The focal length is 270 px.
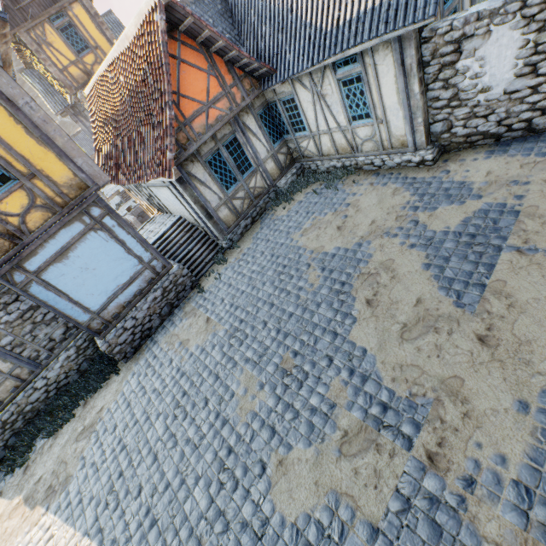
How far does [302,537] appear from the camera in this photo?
3871 millimetres

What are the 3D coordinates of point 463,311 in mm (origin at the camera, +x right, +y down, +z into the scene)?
(3361, 684, 4812)

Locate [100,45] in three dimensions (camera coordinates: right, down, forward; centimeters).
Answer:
(-972, -1280, 1537)

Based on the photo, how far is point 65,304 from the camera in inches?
288

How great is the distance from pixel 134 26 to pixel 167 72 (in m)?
2.21

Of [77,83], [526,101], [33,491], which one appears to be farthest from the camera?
[77,83]

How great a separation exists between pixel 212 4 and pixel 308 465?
13.5 metres

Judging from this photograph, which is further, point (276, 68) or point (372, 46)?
point (276, 68)

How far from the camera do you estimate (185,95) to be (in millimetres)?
7426

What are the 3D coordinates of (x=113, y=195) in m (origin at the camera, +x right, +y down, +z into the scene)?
(-7.48, -3.61, 12.77)

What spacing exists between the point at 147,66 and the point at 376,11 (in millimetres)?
5609

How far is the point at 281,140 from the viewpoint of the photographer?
10555 millimetres

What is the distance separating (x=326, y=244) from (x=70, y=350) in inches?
345

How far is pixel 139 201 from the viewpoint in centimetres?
1293

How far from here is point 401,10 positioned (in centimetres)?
558

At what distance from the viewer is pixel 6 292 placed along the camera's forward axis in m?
7.64

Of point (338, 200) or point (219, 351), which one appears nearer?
point (219, 351)

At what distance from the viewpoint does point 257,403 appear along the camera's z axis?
217 inches

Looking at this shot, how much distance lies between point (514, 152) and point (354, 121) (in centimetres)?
415

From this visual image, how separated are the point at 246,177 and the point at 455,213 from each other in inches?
262

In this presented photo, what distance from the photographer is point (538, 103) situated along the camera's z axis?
6.25 meters

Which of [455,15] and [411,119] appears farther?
[411,119]

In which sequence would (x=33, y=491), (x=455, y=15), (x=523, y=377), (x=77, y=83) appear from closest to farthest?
(x=523, y=377)
(x=455, y=15)
(x=33, y=491)
(x=77, y=83)
